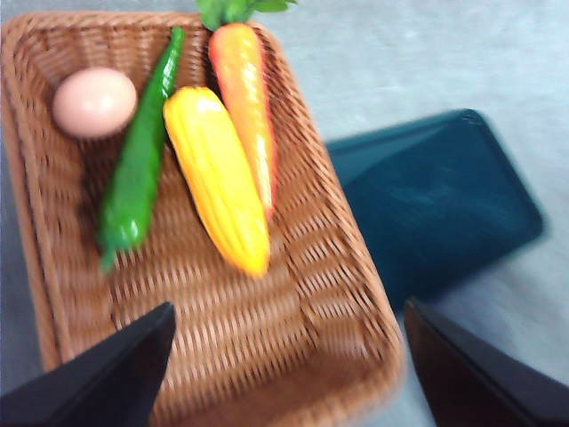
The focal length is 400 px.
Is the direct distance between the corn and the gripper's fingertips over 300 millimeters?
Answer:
no
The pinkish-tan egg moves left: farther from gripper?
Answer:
yes
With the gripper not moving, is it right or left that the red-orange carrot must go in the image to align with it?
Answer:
right
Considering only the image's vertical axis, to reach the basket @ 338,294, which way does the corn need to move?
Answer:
down
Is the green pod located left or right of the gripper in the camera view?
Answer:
left
